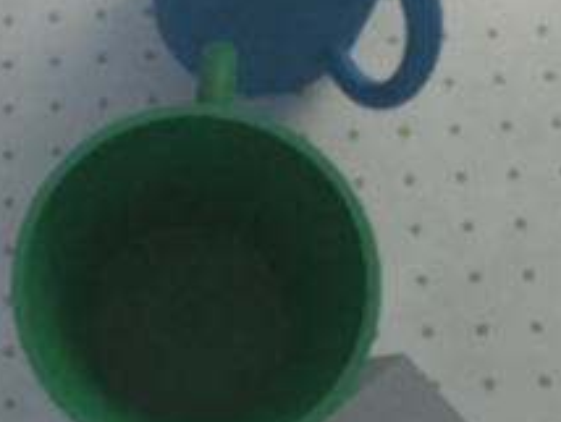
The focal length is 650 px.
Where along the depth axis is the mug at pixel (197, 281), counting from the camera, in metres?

It's roughly 0.247 metres from the lens.

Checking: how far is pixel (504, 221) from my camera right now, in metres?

0.276 metres, roughly.

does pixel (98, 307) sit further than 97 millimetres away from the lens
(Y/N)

Y

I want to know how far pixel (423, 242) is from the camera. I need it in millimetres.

It's 269 millimetres away.

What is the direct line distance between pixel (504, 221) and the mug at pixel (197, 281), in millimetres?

It comes to 121 millimetres.

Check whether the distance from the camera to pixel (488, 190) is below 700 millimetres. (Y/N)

Y

